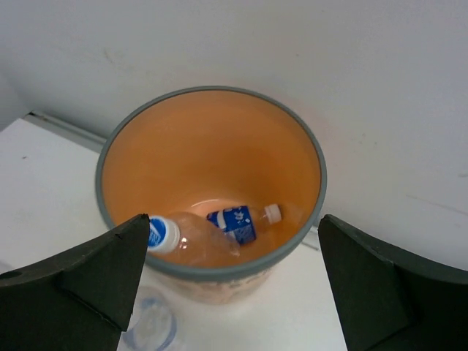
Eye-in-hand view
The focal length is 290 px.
Give the blue-capped bottle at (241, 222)'s coordinates in the camera frame, in millimeters, with axes x right, y forward, z up.
4, 443, -67
